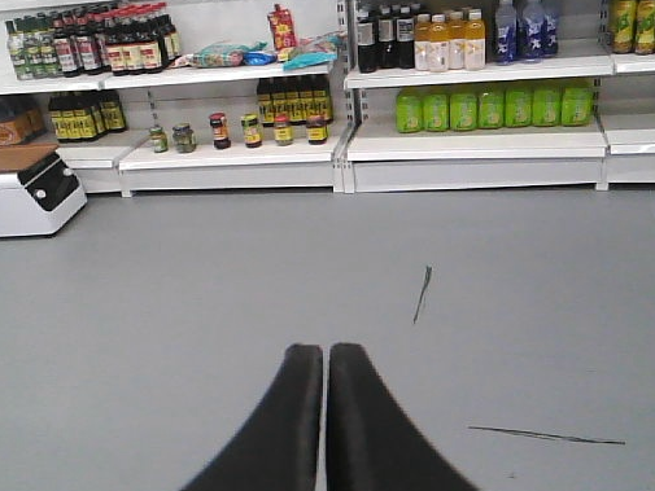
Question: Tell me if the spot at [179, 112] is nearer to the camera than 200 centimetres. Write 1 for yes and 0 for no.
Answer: 0

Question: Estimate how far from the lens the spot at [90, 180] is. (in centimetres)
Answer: 277.9

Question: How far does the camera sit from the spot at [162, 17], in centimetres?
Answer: 257.5

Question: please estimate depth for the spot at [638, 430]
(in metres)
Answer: 1.366

